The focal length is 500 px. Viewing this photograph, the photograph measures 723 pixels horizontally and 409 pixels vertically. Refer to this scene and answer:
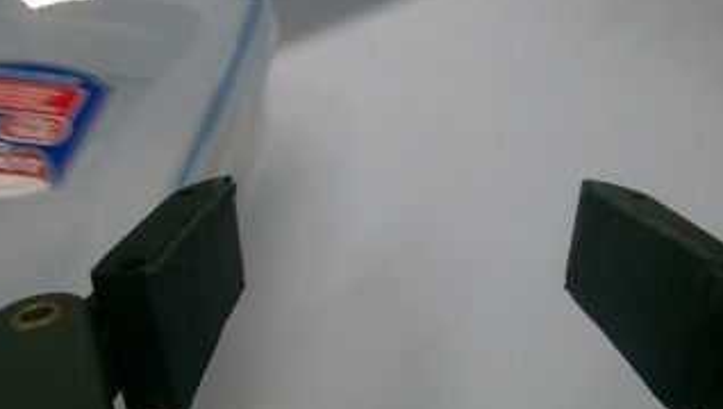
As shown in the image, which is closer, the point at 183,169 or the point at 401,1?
the point at 183,169

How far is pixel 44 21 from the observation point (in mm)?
175

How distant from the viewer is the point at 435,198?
0.228 metres

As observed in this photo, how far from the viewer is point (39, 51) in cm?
16.5

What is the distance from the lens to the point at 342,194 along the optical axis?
22.6cm

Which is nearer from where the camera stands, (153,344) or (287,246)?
(153,344)

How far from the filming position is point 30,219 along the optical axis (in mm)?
130

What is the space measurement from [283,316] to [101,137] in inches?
3.49

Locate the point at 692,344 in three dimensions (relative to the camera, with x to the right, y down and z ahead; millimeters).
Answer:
(51, 21, 73)

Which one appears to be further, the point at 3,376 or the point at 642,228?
the point at 642,228

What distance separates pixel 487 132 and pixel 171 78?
6.18 inches

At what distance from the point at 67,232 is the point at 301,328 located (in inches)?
3.46

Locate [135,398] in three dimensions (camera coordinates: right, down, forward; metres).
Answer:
(-0.036, 0.031, 0.077)

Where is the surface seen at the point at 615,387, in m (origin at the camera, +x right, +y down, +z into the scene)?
(0.097, 0.070, 0.182)

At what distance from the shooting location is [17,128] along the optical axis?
144mm

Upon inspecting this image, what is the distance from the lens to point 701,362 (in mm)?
74

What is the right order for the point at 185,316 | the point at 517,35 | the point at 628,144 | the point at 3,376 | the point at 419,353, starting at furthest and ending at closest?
the point at 517,35, the point at 628,144, the point at 419,353, the point at 185,316, the point at 3,376

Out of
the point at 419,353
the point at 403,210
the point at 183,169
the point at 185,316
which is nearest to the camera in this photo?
the point at 185,316

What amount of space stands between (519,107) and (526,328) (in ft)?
0.419

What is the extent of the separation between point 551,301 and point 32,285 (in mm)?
180

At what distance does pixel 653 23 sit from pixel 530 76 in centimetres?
11.5

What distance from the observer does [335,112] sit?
255 mm

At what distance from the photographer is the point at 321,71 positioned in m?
0.273
